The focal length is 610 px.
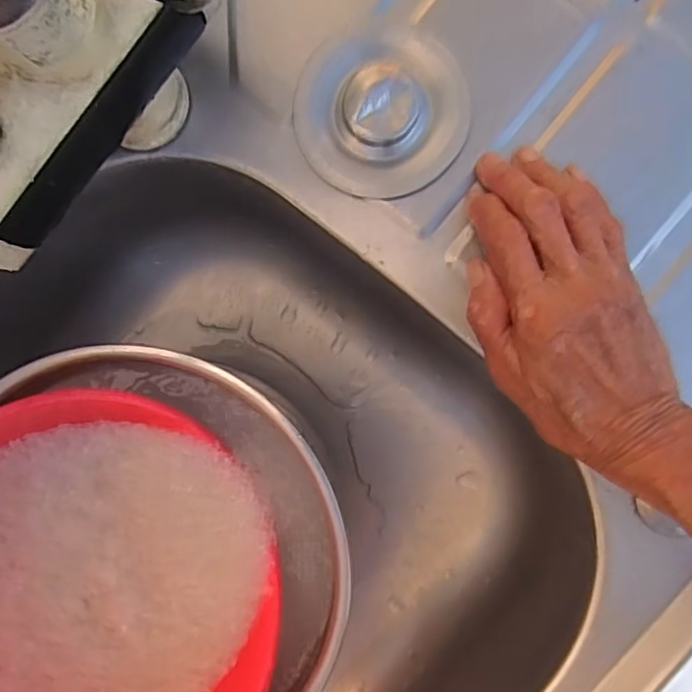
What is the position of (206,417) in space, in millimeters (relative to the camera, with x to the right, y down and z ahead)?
(-77, 40, 336)

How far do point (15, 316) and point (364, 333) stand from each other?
240 millimetres

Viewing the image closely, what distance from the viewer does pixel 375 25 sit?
297 mm

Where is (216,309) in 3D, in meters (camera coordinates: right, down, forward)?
(-0.094, -0.027, 0.439)

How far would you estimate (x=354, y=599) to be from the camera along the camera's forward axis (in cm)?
43.7

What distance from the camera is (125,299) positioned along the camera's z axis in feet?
1.411

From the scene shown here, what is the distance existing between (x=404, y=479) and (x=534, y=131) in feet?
0.818

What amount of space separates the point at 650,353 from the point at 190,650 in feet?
0.903

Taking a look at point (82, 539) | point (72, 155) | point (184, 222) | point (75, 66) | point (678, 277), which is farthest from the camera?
point (184, 222)

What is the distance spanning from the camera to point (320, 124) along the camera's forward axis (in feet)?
0.981

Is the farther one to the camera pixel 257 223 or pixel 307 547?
pixel 257 223

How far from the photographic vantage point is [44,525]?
313mm

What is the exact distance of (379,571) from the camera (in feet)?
1.428

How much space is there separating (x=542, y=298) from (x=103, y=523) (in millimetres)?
253

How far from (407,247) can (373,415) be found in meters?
0.168

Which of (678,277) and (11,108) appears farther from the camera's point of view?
(678,277)

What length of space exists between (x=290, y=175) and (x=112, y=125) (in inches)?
3.37

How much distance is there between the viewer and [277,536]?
334mm

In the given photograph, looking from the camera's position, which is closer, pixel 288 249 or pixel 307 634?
pixel 307 634

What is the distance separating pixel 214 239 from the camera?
41.4 cm

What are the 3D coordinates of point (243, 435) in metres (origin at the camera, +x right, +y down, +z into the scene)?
(-0.057, 0.050, 0.337)

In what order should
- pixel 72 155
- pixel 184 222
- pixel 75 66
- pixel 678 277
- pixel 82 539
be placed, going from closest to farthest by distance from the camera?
pixel 75 66 < pixel 72 155 < pixel 678 277 < pixel 82 539 < pixel 184 222

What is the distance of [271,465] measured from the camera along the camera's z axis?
0.338 m
